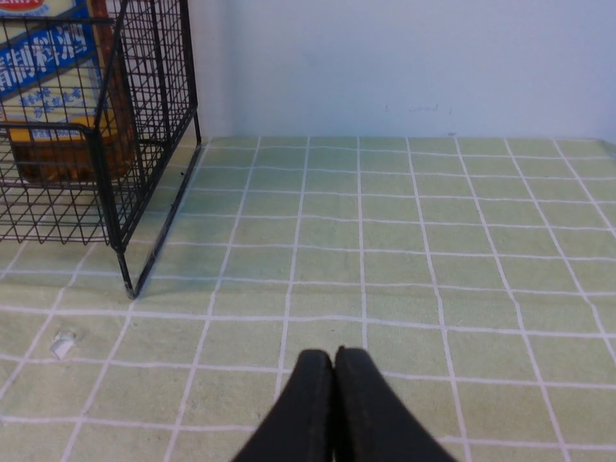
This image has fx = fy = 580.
Operator: Not the pixel distance, the real one: how far is the spot at pixel (271, 351) from the spot at pixel (171, 164) in cm? No need to be exact. Number only.
Robot: 27
Operator: depth from camera for the spot at pixel (292, 119)
Answer in cm. No need to be exact. Number only.
Robot: 60
Operator: How far back is the spot at pixel (171, 164) relative to the spot at pixel (310, 376), as seen by the camera in cm? No need to be exact. Number only.
Robot: 46
Operator: What's the depth to the spot at pixel (271, 351) in cm? No need to be exact. Number only.
Robot: 35
Operator: Along the camera's optical axis, how much farther is the spot at pixel (257, 269) than the spot at pixel (81, 407) in cm? No need to be exact. Number only.
Robot: 10
